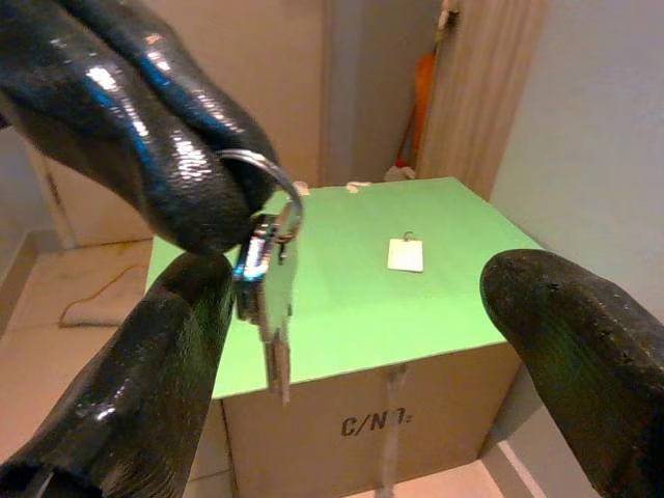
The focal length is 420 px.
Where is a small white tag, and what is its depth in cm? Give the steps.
Pixel: (405, 254)
Opposite edges: (388, 252), (422, 252)
Size in pixels = 422 − 388 = 34 px
True size ≈ 5.4 cm
Depth = focal length × true size ÷ size in pixels = 420 × 5.4 ÷ 34 = 66.7 cm
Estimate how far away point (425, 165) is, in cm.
111.5
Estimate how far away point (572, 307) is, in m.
0.072
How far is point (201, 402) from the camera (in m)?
0.076
